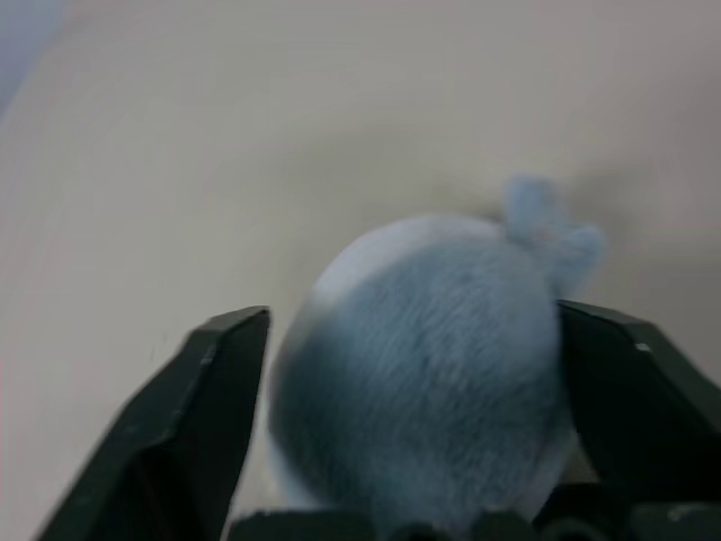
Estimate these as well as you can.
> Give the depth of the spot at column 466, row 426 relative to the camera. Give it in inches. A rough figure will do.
3
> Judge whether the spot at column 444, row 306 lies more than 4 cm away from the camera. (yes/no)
Yes.
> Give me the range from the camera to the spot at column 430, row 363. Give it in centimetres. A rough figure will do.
8
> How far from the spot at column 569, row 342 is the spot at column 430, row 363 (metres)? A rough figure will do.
0.03
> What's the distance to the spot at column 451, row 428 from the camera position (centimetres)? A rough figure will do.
8
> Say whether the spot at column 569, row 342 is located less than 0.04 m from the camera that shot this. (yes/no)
No.
